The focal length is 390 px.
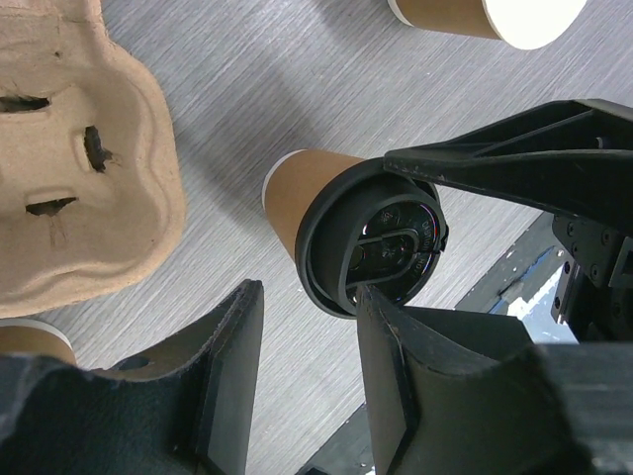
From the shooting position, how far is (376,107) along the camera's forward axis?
280 millimetres

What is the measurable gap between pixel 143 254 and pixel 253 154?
105mm

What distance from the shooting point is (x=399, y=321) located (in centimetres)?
10.0

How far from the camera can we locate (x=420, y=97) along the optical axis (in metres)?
0.294

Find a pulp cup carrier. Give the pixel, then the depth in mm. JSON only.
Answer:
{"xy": [79, 149], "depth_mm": 175}

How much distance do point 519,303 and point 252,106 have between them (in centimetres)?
41.1

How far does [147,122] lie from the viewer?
6.05 inches

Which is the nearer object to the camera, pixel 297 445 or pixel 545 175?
pixel 545 175

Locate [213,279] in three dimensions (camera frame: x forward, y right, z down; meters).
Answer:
(0.273, -0.073, 0.028)

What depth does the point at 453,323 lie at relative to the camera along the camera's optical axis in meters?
0.200

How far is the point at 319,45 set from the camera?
0.243 metres

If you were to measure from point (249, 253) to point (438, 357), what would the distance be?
21.7 cm

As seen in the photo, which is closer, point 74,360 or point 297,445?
point 74,360

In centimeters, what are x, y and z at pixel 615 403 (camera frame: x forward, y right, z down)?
(3.2, 2.5, 1.3)

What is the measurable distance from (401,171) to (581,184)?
0.070m

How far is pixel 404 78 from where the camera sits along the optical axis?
0.921 feet

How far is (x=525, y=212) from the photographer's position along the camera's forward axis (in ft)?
1.368

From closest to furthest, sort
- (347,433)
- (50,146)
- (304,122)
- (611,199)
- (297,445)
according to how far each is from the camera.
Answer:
(611,199), (50,146), (304,122), (297,445), (347,433)
